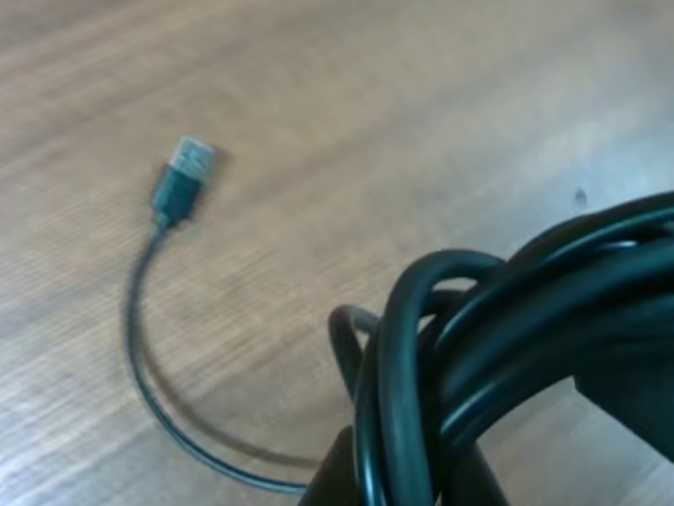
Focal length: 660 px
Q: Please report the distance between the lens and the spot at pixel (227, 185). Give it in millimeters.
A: 265 mm or so.
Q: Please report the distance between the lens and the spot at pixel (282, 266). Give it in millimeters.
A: 260 mm or so.
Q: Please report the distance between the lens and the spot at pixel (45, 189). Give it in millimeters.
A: 255 mm or so.
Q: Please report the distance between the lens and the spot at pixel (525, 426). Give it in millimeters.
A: 258 mm or so.
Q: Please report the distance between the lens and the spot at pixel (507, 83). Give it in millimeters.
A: 295 mm or so.
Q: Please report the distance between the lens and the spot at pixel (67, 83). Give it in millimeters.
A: 265 mm or so.
